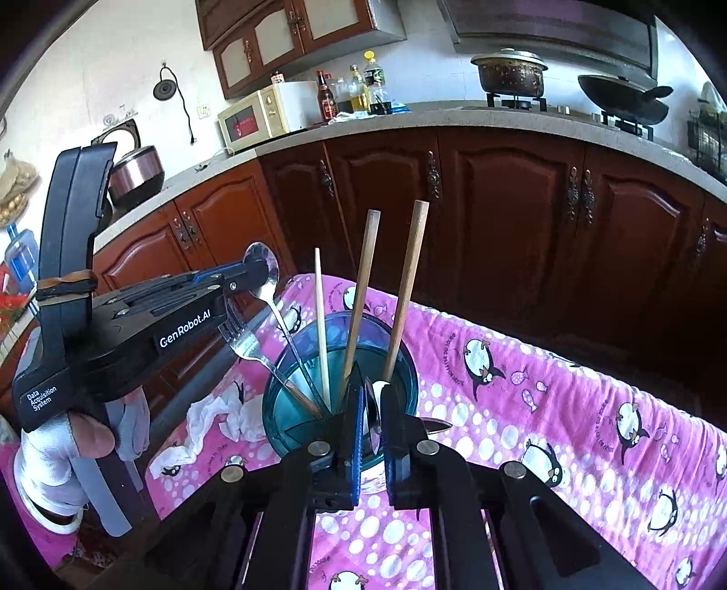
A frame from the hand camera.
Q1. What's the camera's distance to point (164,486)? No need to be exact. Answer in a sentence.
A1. The distance from the camera to point (164,486) comes out to 249 millimeters.

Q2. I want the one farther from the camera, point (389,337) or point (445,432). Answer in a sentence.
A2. Of point (389,337) and point (445,432), the camera is farther from point (445,432).

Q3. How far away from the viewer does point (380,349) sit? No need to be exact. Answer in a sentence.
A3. The camera is separated from point (380,349) by 224 millimeters.

